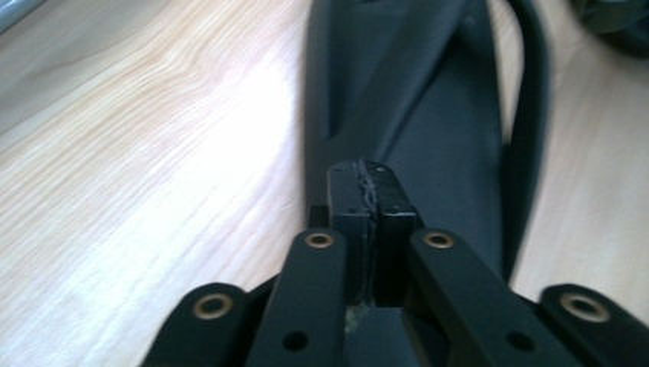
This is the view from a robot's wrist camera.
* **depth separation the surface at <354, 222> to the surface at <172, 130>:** 8.0 cm
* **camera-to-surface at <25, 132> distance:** 14.5 cm
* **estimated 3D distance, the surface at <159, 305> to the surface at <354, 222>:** 10.6 cm
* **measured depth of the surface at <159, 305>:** 13.9 cm
